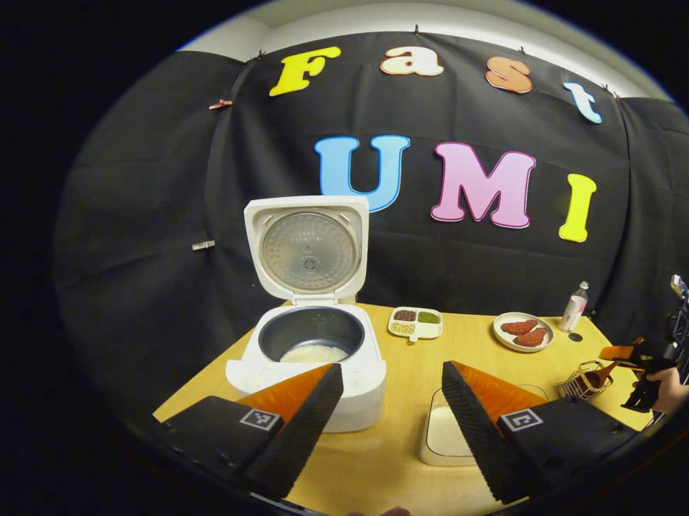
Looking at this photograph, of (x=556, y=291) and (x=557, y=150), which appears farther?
(x=556, y=291)

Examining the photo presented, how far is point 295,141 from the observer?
2.541 feet

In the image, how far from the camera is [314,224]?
43.6cm

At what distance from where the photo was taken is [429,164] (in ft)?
2.17

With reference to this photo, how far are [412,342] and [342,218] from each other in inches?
16.65

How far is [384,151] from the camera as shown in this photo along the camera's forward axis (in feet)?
2.27

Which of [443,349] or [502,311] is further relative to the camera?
[502,311]

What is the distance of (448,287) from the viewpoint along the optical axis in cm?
76.9

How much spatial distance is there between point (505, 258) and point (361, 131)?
0.73 meters

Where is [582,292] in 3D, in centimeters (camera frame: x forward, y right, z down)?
(41.2, 72.7, 12.1)

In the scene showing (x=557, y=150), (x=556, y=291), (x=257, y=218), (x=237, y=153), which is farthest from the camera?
(x=237, y=153)

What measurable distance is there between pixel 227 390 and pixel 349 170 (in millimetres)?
825

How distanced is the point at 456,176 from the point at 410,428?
79.4 centimetres

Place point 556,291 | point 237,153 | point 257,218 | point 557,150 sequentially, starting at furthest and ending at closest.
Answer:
point 237,153
point 556,291
point 557,150
point 257,218

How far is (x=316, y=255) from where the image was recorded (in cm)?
47.3

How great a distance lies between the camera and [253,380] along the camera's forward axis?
0.816ft

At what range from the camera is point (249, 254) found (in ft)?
3.11

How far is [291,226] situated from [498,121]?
76.9 centimetres

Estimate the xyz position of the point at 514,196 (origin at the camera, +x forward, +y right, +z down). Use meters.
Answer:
(0.589, 0.561, -0.248)

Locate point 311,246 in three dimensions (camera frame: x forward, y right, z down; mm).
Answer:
(462, -67, -27)

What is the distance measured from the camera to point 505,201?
60.8 centimetres

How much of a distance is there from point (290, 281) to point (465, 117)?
0.79 meters

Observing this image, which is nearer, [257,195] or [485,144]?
[485,144]
